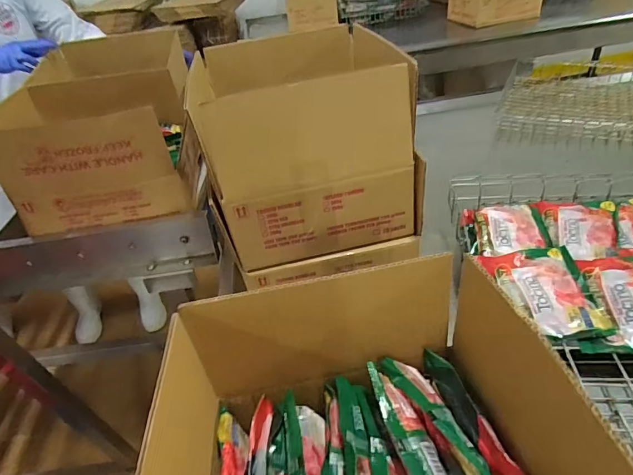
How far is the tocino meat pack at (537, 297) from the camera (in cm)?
57.4
